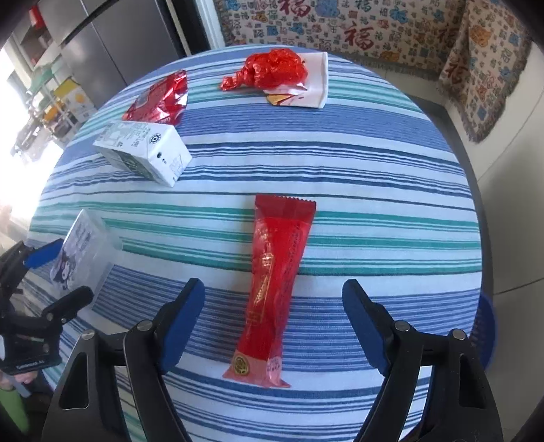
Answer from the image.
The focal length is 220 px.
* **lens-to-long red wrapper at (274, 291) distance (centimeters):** 11.1
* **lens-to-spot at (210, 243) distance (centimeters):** 14.9
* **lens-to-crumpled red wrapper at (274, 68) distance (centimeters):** 18.1
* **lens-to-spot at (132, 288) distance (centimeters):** 13.9
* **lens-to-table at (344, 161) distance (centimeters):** 16.8
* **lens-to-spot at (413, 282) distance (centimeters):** 12.4
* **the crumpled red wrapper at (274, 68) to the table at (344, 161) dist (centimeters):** 12.2
